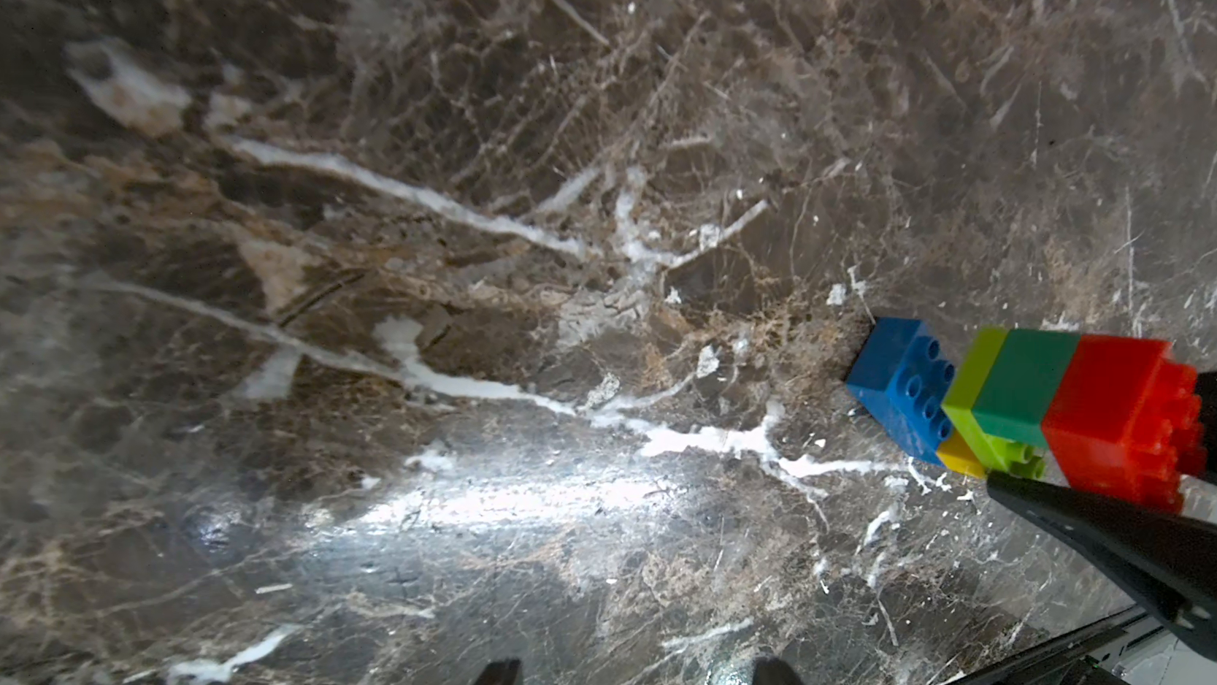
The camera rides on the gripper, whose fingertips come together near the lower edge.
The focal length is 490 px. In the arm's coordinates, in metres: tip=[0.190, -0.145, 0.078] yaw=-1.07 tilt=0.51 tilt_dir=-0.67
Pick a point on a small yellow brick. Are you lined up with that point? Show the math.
Small yellow brick: at (958, 459)
Going straight down, the gripper lands at: (532, 517)
Gap right in the image ≈ 0.164 m
Gap up in the image ≈ 0.000 m
Image right, in the arm's axes = (cos(yaw), sin(yaw)) = (cos(-1.07), sin(-1.07)) = (0.480, -0.877)
Image up, in the arm's axes = (-sin(yaw), cos(yaw)) = (0.877, 0.480)
Move = gap right * image right + gap up * image up = 0.164 * (0.480, -0.877) + 0.000 * (0.877, 0.480) = (0.079, -0.144) m
Target = tip + move = (0.190, -0.145) + (0.079, -0.144) = (0.269, -0.289) m
Length of the move = sqrt(0.079^2 + (-0.144)^2) = 0.164 m
Lined up (within 0.02 m)? 0.164 >= 0.02, so no
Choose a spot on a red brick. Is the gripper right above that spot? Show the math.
Red brick: at (1102, 412)
Going straight down, the gripper lands at: (532, 517)
Gap right in the image ≈ 0.142 m
Gap up in the image ≈ 0.035 m
Image right, in the arm's axes = (cos(yaw), sin(yaw)) = (cos(-1.07), sin(-1.07)) = (0.480, -0.877)
Image up, in the arm's axes = (-sin(yaw), cos(yaw)) = (0.877, 0.480)
Move = gap right * image right + gap up * image up = 0.142 * (0.480, -0.877) + 0.035 * (0.877, 0.480) = (0.099, -0.108) m
Target = tip + move = (0.190, -0.145) + (0.099, -0.108) = (0.289, -0.253) m
Length of the move = sqrt(0.099^2 + (-0.108)^2) = 0.147 m
Lined up (within 0.02 m)? 0.147 >= 0.02, so no
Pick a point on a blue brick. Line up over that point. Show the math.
Blue brick: at (898, 388)
Going straight down, the gripper lands at: (532, 517)
Gap right in the image ≈ 0.145 m
Gap up in the image ≈ 0.027 m
Image right, in the arm's axes = (cos(yaw), sin(yaw)) = (cos(-1.07), sin(-1.07)) = (0.480, -0.877)
Image up, in the arm's axes = (-sin(yaw), cos(yaw)) = (0.877, 0.480)
Move = gap right * image right + gap up * image up = 0.145 * (0.480, -0.877) + 0.027 * (0.877, 0.480) = (0.093, -0.114) m
Target = tip + move = (0.190, -0.145) + (0.093, -0.114) = (0.283, -0.259) m
Length of the move = sqrt(0.093^2 + (-0.114)^2) = 0.147 m
Lined up already (within 0.02 m)? 0.147 >= 0.02, so no
